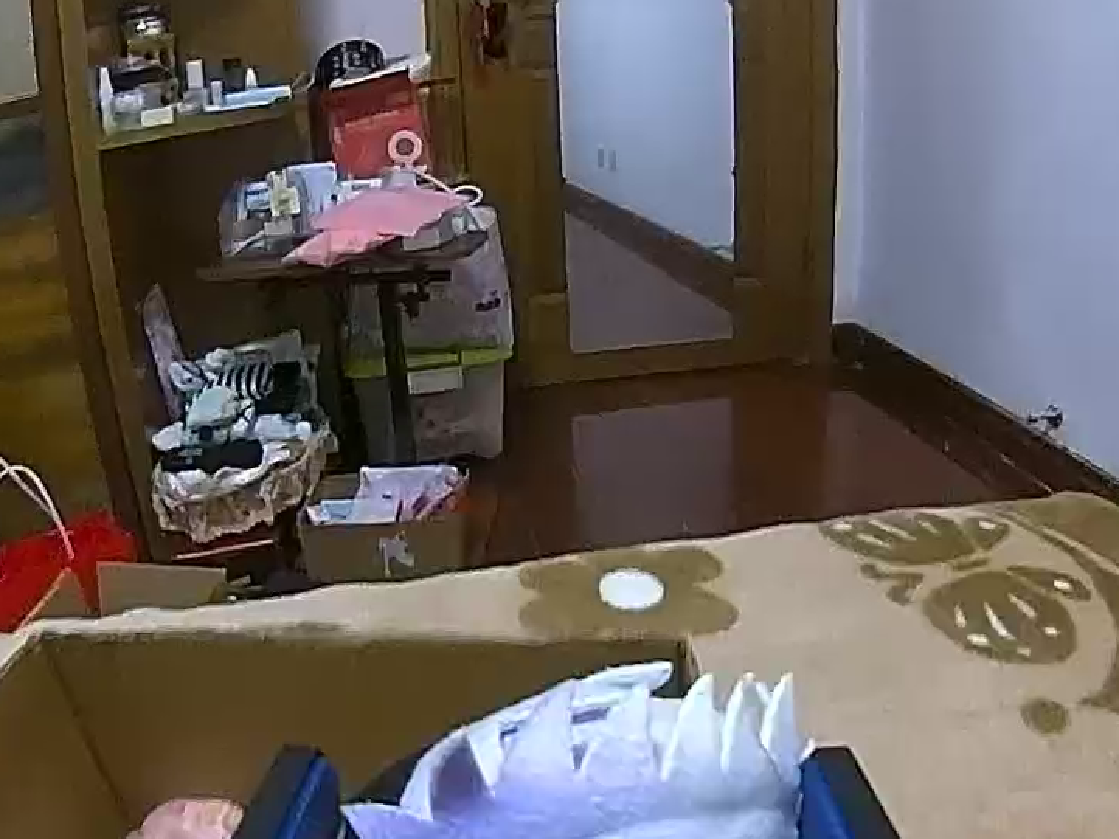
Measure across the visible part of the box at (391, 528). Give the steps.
True span ≈ 24.5 cm
Opposite edges: (298, 528), (466, 528)
Span in the image = 466 − 298 = 168 px
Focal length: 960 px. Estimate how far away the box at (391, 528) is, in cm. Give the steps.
Distance from the camera = focal length × true span / span in the image = 960 × 24.5 / 168 = 140.0 cm
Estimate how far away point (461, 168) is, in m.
1.906
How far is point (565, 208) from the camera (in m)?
2.083
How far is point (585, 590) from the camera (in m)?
0.529
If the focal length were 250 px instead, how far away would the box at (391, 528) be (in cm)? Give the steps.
Distance from the camera = focal length × true span / span in the image = 250 × 24.5 / 168 = 36.5 cm
